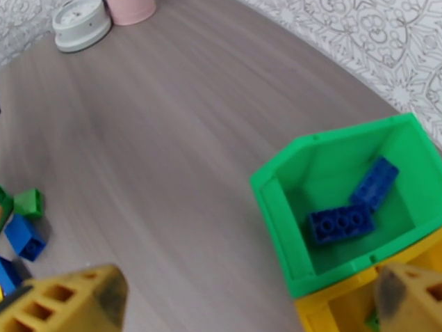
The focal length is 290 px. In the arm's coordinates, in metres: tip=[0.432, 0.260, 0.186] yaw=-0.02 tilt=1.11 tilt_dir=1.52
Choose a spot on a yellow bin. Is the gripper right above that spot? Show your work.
Yellow bin: pixel (312, 322)
Where the gripper would land: (244, 311)
Error right in the picture ≈ 0.054 m
Error up in the picture ≈ -0.013 m
Picture right, in the arm's axes = (cos(yaw), sin(yaw)) = (cos(-0.02), sin(-0.02)) = (1.000, -0.020)
Picture up, in the arm's axes = (-sin(yaw), cos(yaw)) = (0.020, 1.000)
Move = error right · picture right + error up · picture up = 0.054 · (1.000, -0.020) + (-0.013) · (0.020, 1.000) = (0.054, -0.014) m
Goal = tip + move = (0.432, 0.260) + (0.054, -0.014) = (0.486, 0.246) m
Length of the move = √(0.054² + (-0.014)²) = 0.056 m
Lined up (within 0.02 m)? 0.056 ≥ 0.02, so no
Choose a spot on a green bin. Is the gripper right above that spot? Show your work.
Green bin: pixel (323, 168)
Where the gripper would land: (244, 311)
Error right in the picture ≈ 0.078 m
Error up in the picture ≈ 0.137 m
Picture right, in the arm's axes = (cos(yaw), sin(yaw)) = (cos(-0.02), sin(-0.02)) = (1.000, -0.020)
Picture up, in the arm's axes = (-sin(yaw), cos(yaw)) = (0.020, 1.000)
Move = error right · picture right + error up · picture up = 0.078 · (1.000, -0.020) + 0.137 · (0.020, 1.000) = (0.081, 0.135) m
Goal = tip + move = (0.432, 0.260) + (0.081, 0.135) = (0.513, 0.395) m
Length of the move = √(0.081² + 0.135²) = 0.157 m
Lined up (within 0.02 m)? 0.157 ≥ 0.02, so no
